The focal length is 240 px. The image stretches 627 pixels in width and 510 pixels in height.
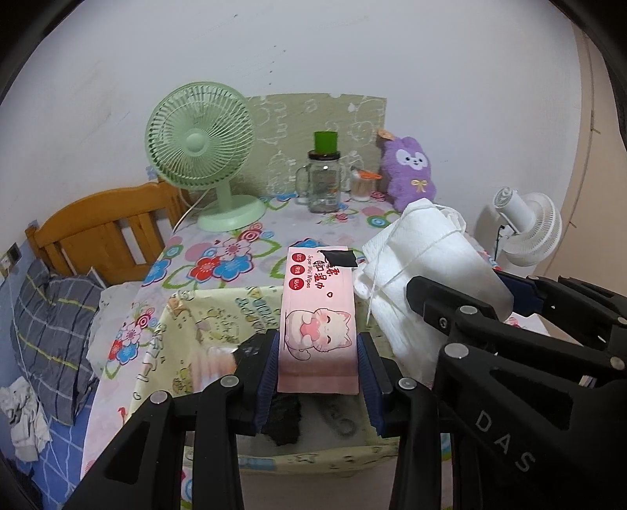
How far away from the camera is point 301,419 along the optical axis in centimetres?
20.5

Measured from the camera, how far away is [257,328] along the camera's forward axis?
0.784ft

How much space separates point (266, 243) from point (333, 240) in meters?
0.129

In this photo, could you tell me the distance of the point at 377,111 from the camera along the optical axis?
20.63 inches

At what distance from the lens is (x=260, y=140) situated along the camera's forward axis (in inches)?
21.60

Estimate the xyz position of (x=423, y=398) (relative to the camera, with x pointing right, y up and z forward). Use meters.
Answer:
(0.034, -0.040, 0.064)

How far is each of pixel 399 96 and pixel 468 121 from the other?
0.825 ft

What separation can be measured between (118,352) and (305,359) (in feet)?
1.074

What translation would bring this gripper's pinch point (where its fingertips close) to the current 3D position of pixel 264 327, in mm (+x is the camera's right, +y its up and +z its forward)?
(-52, -20, 109)

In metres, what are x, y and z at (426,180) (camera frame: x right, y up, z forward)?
(0.280, 0.237, 0.533)

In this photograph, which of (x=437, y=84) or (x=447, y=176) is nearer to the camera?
(x=437, y=84)

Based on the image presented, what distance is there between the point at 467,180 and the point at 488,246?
366 millimetres

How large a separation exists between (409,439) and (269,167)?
0.660 metres

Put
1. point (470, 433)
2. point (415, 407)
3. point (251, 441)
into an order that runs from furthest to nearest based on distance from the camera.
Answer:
point (251, 441)
point (415, 407)
point (470, 433)

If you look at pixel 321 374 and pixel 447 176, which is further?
pixel 447 176

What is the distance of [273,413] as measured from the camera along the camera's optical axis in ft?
0.597

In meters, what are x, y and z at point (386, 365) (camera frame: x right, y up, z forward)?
(0.028, -0.036, 0.088)

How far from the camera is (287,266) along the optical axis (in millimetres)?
145

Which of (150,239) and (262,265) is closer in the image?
(262,265)

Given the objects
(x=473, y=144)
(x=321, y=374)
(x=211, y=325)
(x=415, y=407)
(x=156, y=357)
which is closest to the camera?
(x=415, y=407)

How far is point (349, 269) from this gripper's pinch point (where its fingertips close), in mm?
45

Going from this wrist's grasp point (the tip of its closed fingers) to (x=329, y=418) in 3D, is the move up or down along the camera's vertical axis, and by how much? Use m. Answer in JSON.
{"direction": "down", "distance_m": 0.104}

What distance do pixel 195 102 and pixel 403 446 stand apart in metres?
0.469

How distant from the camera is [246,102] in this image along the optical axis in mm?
329

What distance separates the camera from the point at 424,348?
115 millimetres

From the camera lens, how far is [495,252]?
2.215 ft

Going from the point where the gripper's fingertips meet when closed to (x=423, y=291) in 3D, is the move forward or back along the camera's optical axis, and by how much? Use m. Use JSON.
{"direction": "back", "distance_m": 0.022}
